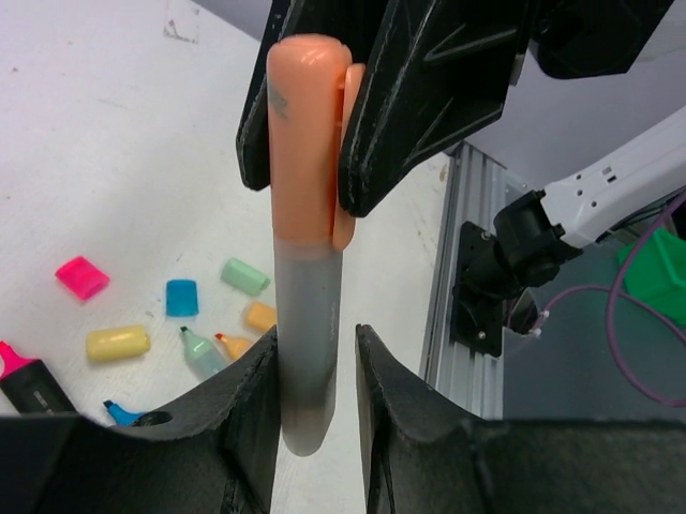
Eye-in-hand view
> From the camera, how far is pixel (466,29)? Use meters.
0.114 m
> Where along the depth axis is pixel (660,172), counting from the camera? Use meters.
0.357 m
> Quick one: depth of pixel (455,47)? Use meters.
0.105 m
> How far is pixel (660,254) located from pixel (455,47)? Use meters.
0.753 m
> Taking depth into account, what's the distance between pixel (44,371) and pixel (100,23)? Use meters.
0.434 m
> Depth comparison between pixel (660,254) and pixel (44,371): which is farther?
pixel (660,254)
